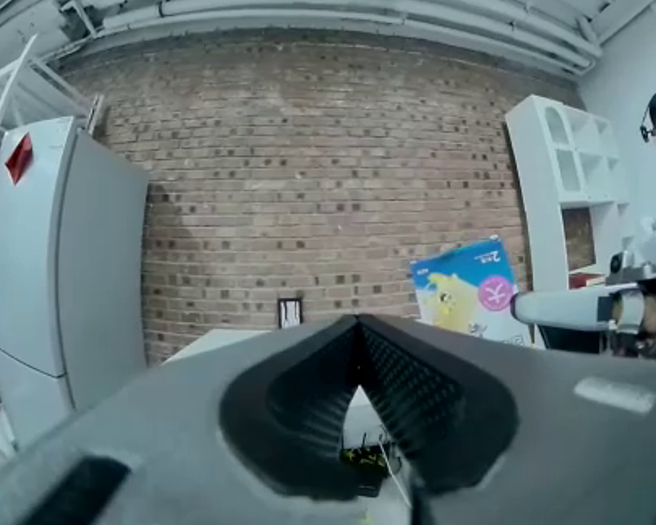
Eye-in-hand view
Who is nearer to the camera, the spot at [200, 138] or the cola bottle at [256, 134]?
not in view
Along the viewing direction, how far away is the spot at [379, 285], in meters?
1.198
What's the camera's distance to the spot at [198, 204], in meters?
1.127
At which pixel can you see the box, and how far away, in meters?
[473, 282], 0.201 meters
